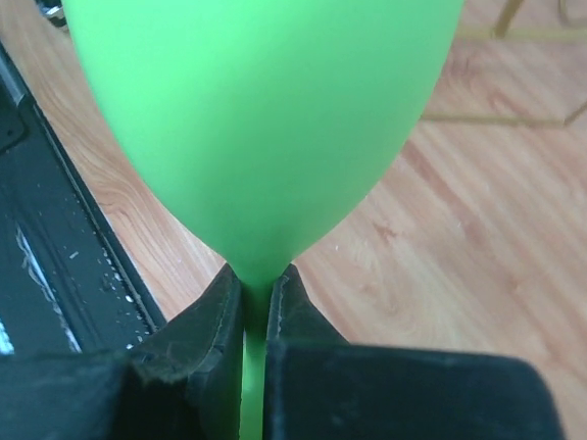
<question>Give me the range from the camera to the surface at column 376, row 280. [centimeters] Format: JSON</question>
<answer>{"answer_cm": 37.8}</answer>
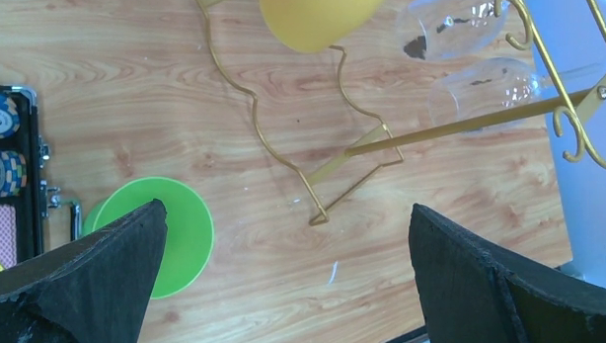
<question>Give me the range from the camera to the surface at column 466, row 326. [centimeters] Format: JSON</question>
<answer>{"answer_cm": 10.3}</answer>
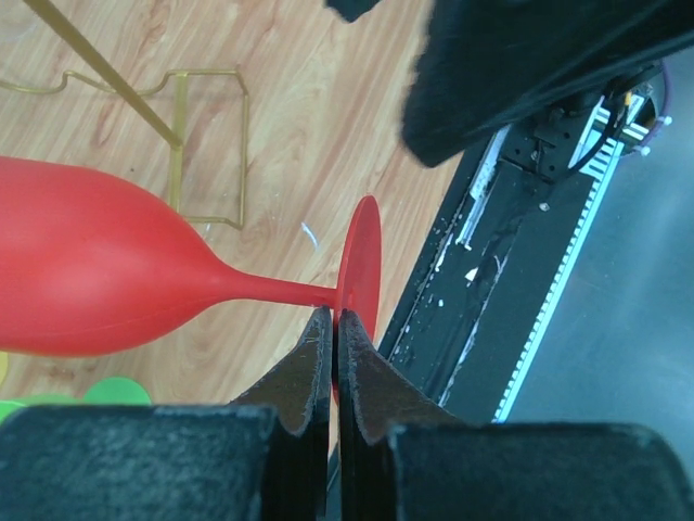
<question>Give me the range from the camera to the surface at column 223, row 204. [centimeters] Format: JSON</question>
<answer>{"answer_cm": 48.8}</answer>
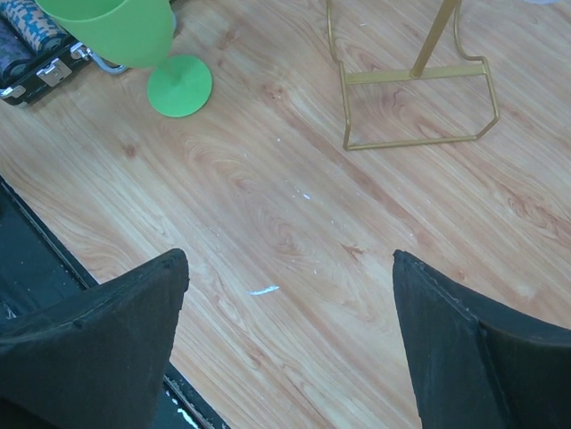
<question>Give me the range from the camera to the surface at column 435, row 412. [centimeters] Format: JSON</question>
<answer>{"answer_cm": 9.8}</answer>
